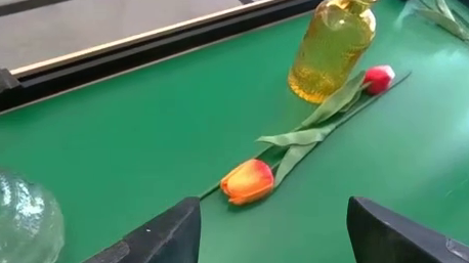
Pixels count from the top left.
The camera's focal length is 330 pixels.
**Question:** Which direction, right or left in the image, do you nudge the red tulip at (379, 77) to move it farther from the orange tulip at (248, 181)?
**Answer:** Right.

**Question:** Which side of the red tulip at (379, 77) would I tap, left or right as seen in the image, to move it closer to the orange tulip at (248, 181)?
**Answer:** Right.

